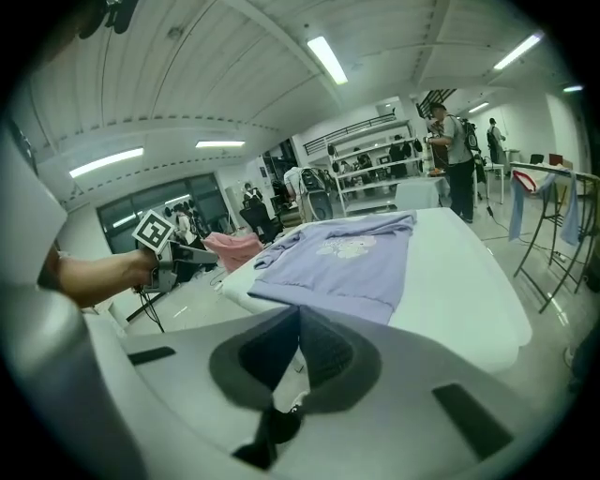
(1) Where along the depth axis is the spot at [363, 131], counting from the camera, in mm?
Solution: About 2456 millimetres.
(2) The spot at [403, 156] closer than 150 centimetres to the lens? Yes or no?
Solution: No.
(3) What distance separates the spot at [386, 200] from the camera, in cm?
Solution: About 301.3 centimetres.
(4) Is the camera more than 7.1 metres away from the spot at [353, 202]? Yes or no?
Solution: No.
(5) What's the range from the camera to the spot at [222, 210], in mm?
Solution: About 4404 millimetres.
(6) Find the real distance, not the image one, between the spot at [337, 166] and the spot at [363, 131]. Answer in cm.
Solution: About 97.0 centimetres.
